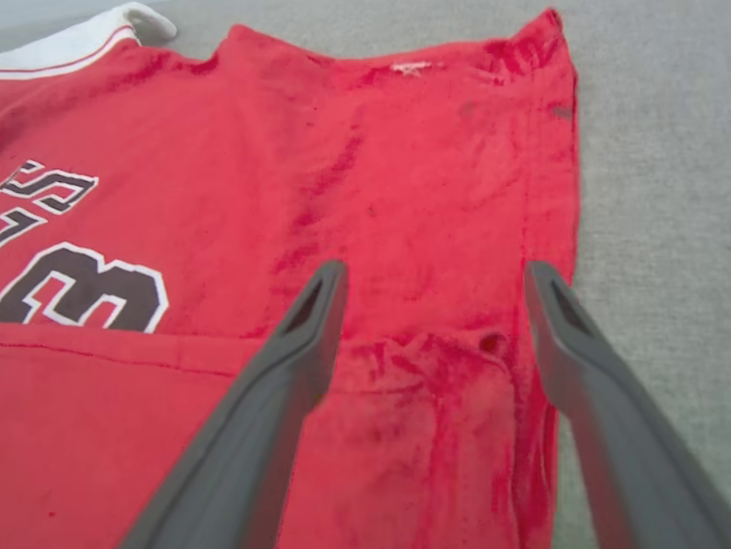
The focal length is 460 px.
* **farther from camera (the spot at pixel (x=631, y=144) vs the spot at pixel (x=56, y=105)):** The spot at pixel (x=56, y=105)
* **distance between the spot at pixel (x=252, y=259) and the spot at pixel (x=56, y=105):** 7.6 inches
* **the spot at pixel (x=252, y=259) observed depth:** 7.0 inches
